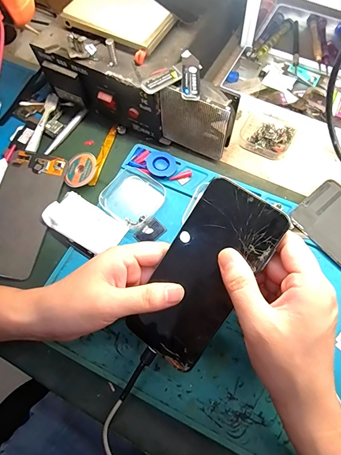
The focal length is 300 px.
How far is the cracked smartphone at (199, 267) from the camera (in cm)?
25.1
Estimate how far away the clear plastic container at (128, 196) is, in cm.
35.8
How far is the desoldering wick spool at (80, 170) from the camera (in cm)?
36.6
